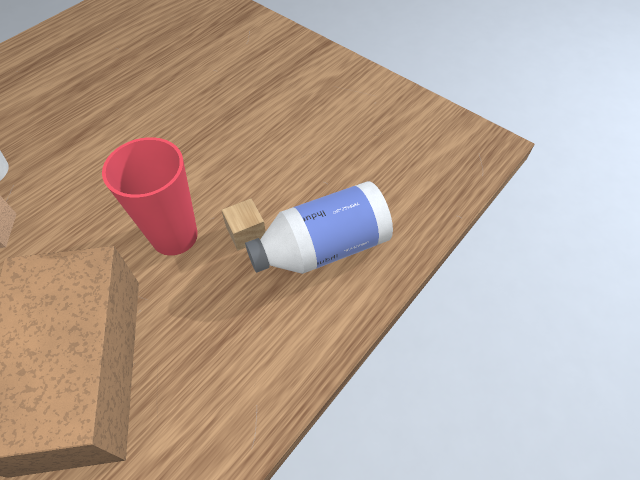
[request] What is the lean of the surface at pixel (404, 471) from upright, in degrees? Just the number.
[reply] 90
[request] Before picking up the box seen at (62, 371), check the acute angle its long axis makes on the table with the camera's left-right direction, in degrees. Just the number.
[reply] 82
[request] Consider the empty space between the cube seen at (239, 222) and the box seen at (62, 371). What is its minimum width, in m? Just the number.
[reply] 0.099
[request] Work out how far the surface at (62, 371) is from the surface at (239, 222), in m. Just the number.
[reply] 0.197
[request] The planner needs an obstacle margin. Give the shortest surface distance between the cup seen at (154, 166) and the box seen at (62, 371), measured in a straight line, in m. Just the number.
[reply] 0.031
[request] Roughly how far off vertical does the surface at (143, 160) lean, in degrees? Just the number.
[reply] 5
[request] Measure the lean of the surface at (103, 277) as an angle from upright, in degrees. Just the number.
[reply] 90
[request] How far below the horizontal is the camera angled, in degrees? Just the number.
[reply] 57
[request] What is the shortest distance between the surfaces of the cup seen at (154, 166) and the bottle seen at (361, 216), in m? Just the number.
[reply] 0.059
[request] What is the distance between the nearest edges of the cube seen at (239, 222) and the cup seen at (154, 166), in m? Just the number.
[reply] 0.027
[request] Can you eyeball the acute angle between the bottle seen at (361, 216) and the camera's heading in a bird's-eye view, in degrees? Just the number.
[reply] 66
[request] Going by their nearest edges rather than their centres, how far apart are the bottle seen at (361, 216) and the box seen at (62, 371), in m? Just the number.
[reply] 0.108
